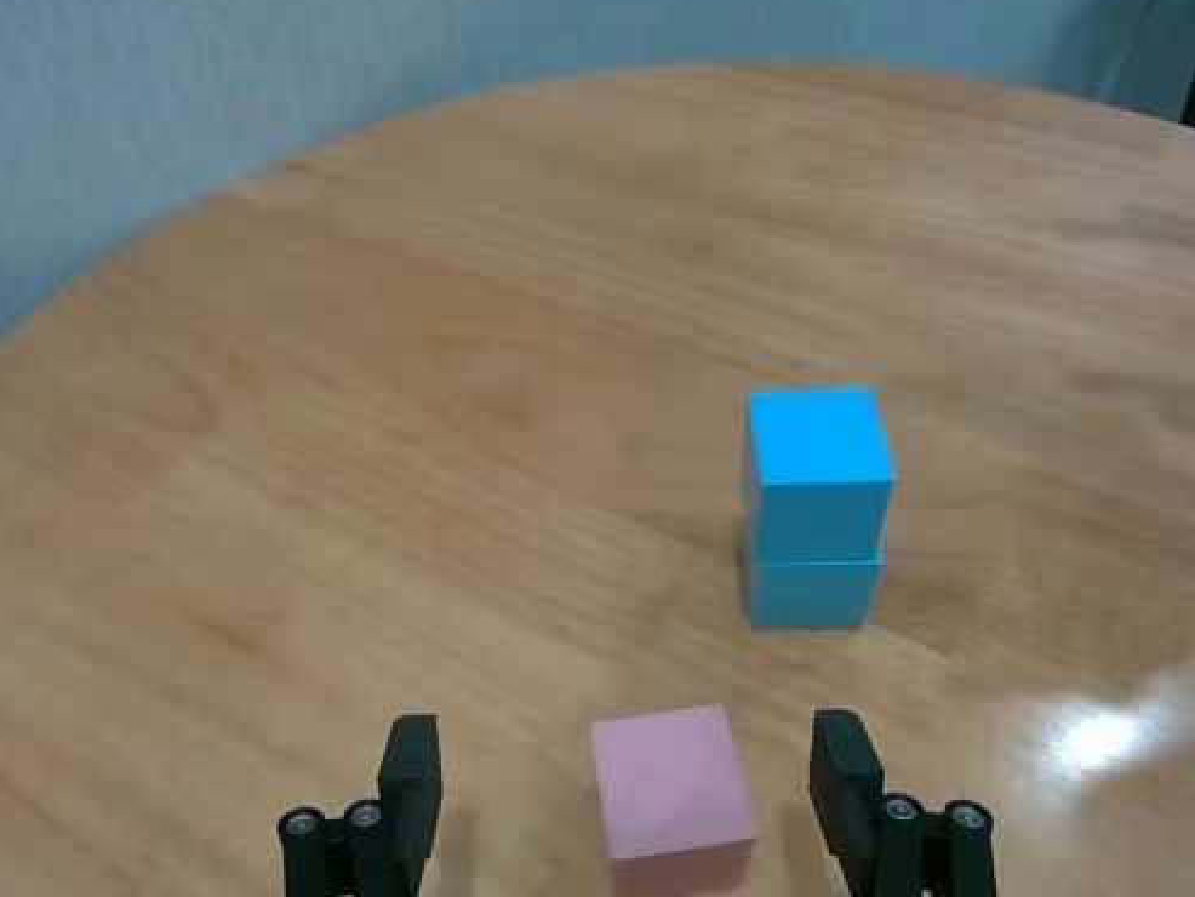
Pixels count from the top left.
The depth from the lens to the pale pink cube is twenty centimetres.
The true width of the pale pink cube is three centimetres.
